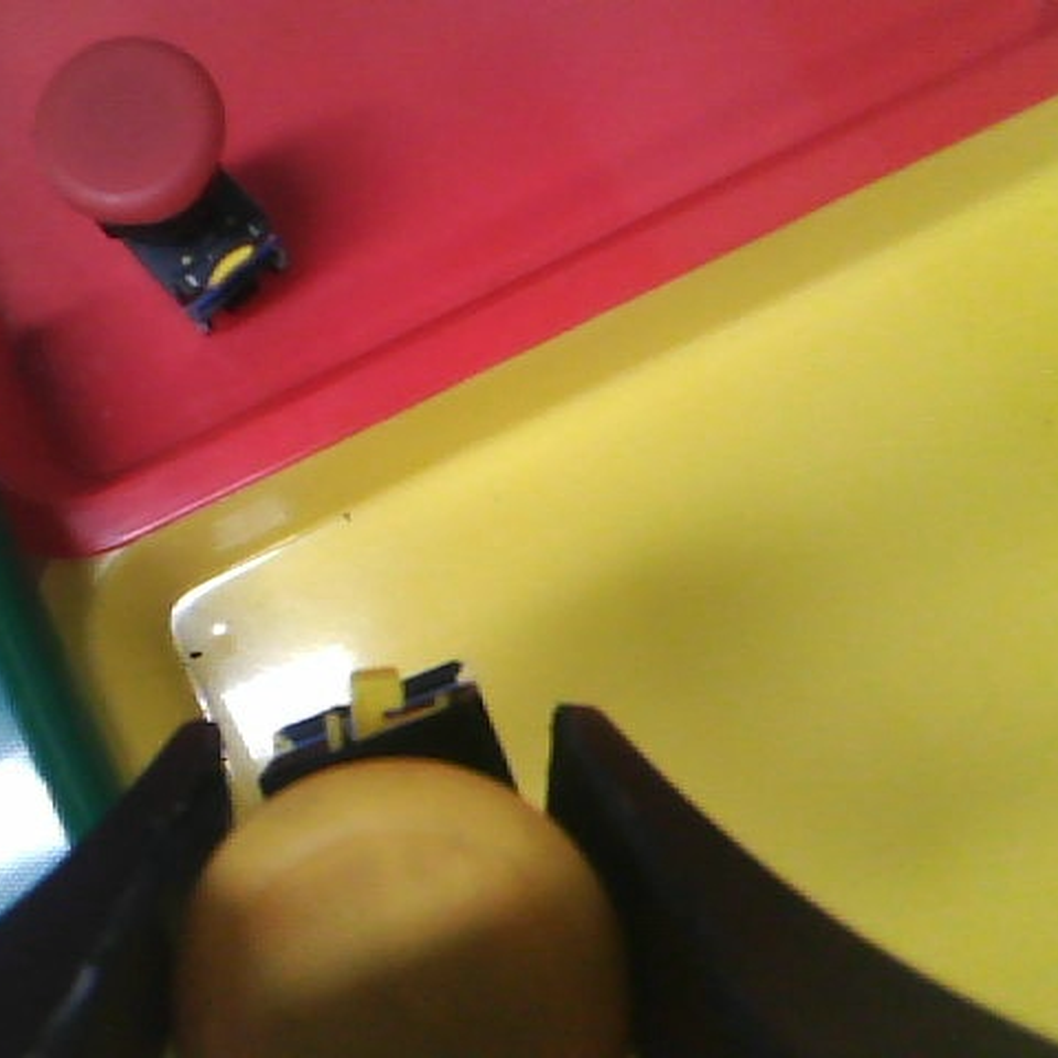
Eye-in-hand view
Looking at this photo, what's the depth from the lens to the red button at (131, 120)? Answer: 21.5 cm
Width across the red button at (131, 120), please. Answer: 3.7 cm
